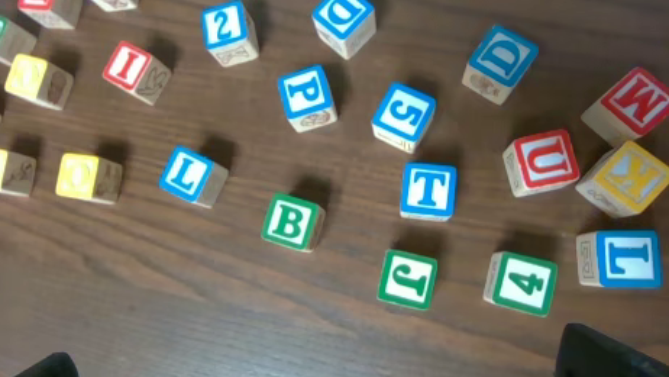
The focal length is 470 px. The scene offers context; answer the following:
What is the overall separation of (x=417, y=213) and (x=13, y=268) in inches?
12.05

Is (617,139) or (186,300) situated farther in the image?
(186,300)

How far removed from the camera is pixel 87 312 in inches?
12.91

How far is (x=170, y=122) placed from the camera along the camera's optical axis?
1.127ft

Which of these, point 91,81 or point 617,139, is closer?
point 617,139

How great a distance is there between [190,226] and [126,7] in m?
0.18

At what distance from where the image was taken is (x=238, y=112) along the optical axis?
338mm

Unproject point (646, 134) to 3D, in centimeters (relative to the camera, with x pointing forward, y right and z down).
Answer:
(27.3, 17.3, -3.0)

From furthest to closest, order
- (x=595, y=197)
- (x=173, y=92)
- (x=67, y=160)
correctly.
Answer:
(x=173, y=92)
(x=67, y=160)
(x=595, y=197)

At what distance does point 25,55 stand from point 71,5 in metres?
0.06

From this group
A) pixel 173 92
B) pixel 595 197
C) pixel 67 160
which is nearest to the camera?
pixel 595 197

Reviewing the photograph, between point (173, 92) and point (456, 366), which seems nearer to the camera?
point (456, 366)

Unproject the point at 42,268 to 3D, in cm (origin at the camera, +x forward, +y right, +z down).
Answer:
(33.9, -22.2, 6.1)

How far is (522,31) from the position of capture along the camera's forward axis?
32.1 cm

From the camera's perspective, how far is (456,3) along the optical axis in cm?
33.0

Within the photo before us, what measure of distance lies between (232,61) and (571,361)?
300 mm

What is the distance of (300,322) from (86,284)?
16.4cm

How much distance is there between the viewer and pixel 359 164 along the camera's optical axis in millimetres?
320

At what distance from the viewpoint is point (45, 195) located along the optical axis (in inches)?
13.71

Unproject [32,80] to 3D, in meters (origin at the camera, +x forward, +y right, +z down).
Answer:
(0.331, -0.222, -0.079)

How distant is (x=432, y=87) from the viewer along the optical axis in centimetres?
32.2

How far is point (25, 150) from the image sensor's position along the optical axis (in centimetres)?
35.7

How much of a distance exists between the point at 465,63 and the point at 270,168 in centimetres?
14.9
